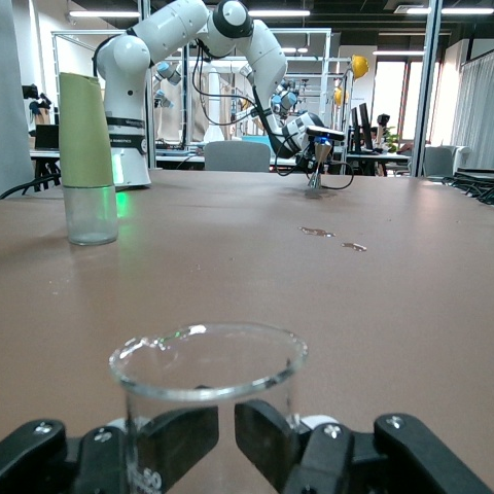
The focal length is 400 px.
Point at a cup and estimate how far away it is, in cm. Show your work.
Location: (212, 417)
Edge pixels: (127, 408), (292, 408)
Size in pixels = 292 − 127 = 165 px
Real size ≈ 4.6 cm
Depth = focal length × real size / size in pixels = 400 × 4.6 / 165 = 11.2 cm
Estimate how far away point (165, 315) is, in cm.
36.6
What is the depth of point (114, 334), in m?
0.33
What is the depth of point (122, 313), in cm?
36.6
